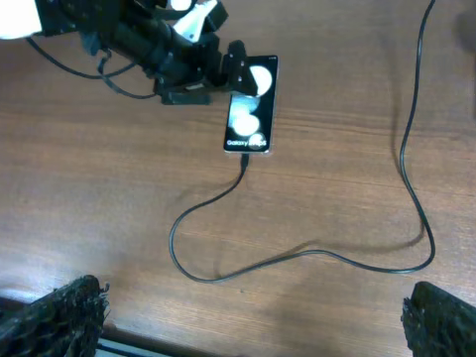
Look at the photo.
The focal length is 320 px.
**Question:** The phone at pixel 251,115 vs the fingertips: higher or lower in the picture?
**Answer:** Higher.

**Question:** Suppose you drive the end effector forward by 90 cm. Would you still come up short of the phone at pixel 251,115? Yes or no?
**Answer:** No.

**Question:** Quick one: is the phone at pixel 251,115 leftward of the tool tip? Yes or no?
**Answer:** Yes.

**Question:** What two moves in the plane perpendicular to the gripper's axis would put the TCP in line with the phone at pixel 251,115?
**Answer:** 1.3 cm to the left and 4.6 cm down.

